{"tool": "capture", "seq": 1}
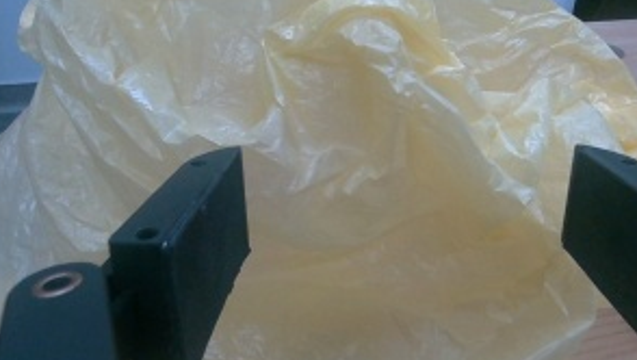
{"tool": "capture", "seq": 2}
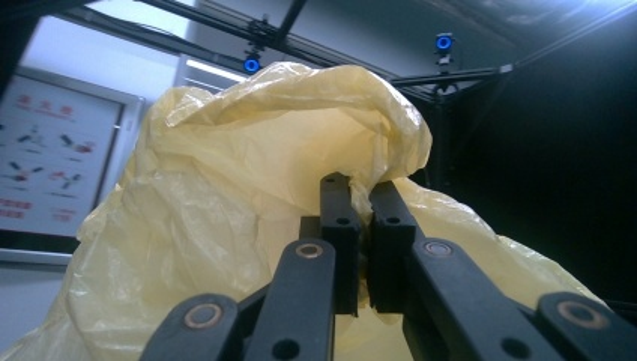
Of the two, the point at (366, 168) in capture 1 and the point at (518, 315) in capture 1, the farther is the point at (518, 315) in capture 1.
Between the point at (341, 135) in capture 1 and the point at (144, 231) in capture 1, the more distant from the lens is the point at (341, 135) in capture 1.
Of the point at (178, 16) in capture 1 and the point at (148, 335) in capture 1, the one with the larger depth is the point at (178, 16) in capture 1.
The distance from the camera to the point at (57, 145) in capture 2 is 130.3 cm.
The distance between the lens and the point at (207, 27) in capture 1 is 15.0 cm.
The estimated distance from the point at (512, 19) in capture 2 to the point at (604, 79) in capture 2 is 136.5 cm.
